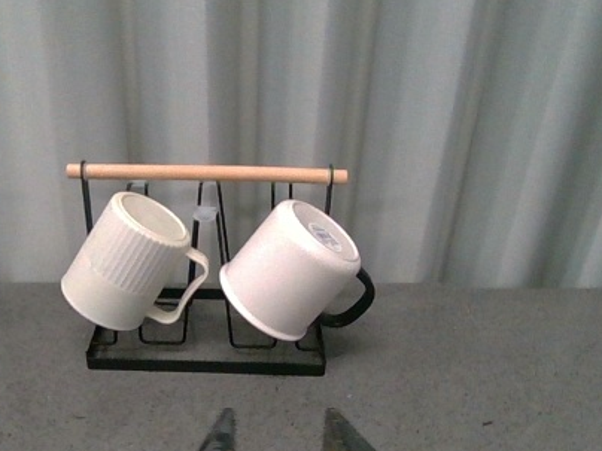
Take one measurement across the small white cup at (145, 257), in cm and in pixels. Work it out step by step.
Physical span ≈ 11.6 cm
Edges: (103, 325), (174, 213)
Apparent span = √((174 - 103)² + (325 - 213)²) = 133 px
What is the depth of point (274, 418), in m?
0.51
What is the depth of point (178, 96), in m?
0.61
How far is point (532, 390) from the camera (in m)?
0.54
